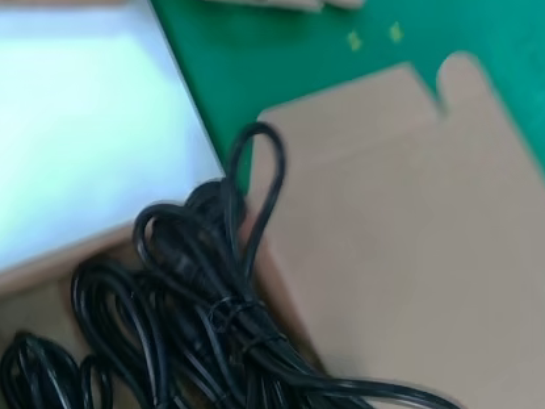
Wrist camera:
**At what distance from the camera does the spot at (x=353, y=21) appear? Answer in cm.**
50.1 cm.

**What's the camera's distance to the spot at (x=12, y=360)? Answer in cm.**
28.3 cm.

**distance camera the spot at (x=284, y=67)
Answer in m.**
0.448 m.

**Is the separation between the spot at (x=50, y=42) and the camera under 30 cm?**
No.

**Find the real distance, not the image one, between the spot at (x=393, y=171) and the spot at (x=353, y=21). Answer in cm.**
18.9 cm.

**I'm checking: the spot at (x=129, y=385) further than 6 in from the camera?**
Yes.

